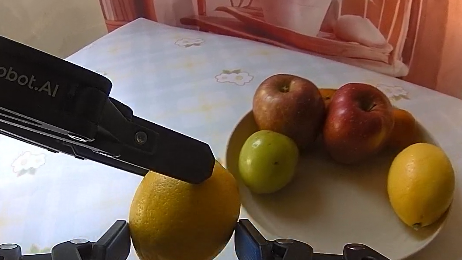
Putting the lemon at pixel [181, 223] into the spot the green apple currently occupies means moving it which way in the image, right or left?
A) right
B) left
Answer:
A
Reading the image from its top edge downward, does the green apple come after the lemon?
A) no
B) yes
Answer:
A
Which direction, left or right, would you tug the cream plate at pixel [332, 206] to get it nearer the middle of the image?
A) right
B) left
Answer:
B
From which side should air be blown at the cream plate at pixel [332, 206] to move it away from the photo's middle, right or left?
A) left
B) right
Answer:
A
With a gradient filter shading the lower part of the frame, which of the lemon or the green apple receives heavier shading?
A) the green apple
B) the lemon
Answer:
B
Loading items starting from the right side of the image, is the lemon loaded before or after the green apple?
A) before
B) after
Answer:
B
